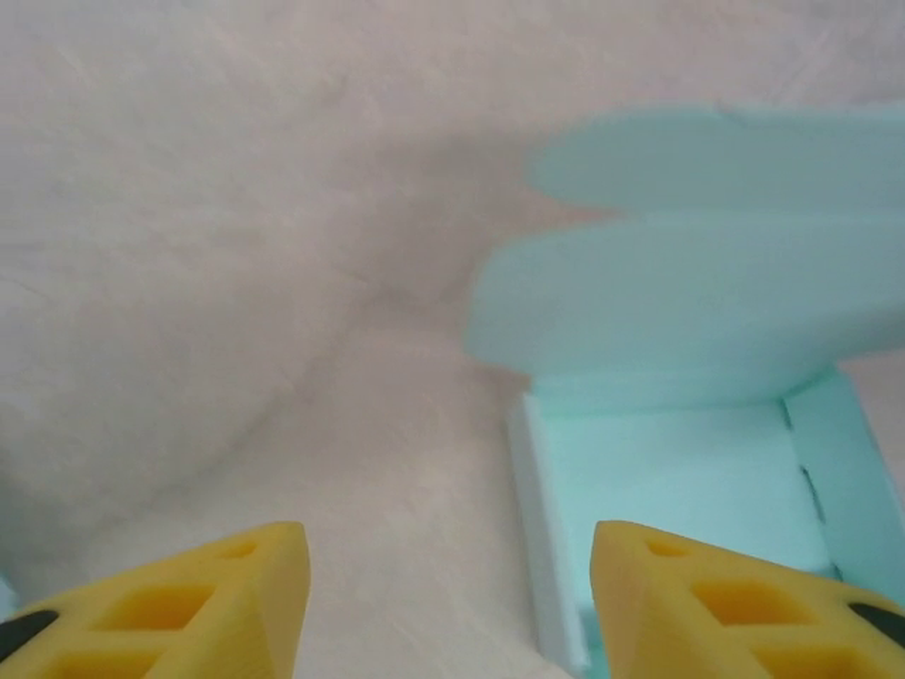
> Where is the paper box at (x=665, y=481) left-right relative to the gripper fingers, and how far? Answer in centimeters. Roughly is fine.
right: 10 cm
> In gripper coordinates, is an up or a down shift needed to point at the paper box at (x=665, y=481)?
down
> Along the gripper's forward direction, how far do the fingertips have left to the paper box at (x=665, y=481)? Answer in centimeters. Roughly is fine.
14 cm
